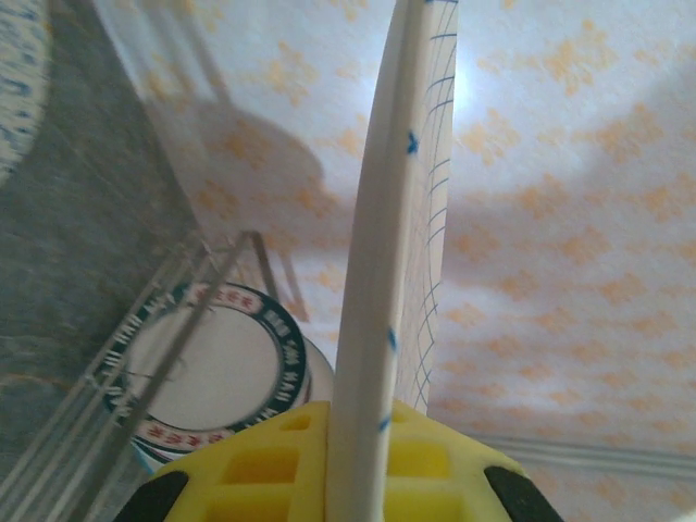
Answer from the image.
Looking at this photo, would you say the plaid plate seen at <374, 261> is nearer to the camera than the spot at <58, 472>? Yes or no? yes
what's the real distance the plaid plate seen at <374, 261> to the spot at <547, 389>
[inches] Just the number. 30.3
Which object, the spot at <547, 389> or the spot at <137, 434>, has more distance to the camera? spot at <547, 389>
